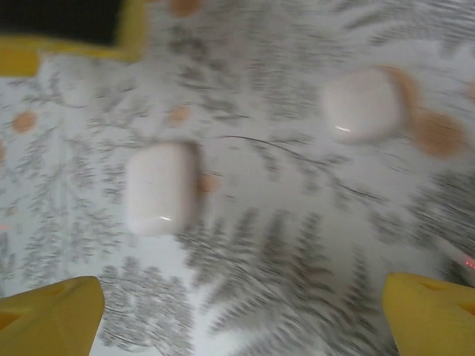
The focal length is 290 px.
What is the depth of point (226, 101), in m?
0.21
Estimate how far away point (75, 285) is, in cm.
8.2
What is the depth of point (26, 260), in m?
0.20
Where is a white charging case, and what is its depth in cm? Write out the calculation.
Location: (160, 194)
Opposite edges: (161, 143), (161, 233)
Apparent size = 233 - 143 = 90 px
True size ≈ 6.2 cm
Depth = focal length * true size / apparent size = 290 * 6.2 / 90 = 20.0 cm
